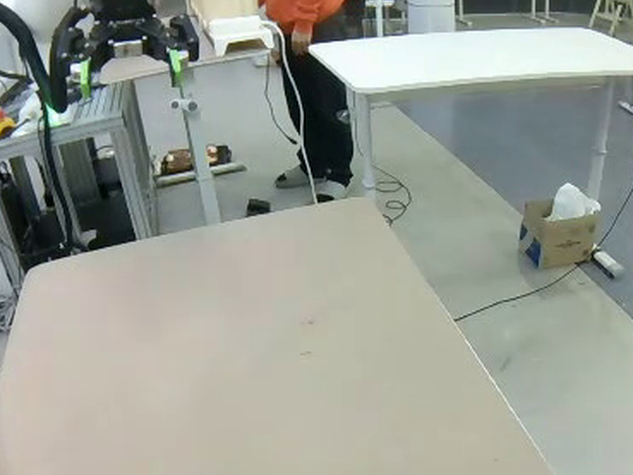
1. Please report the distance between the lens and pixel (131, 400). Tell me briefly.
About 74.2 cm from the camera.
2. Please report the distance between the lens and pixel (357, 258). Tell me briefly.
About 89.7 cm from the camera.
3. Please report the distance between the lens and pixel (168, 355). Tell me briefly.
About 80.3 cm from the camera.
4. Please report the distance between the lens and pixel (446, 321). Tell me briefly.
About 73.1 cm from the camera.
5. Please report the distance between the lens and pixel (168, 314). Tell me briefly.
About 88.8 cm from the camera.
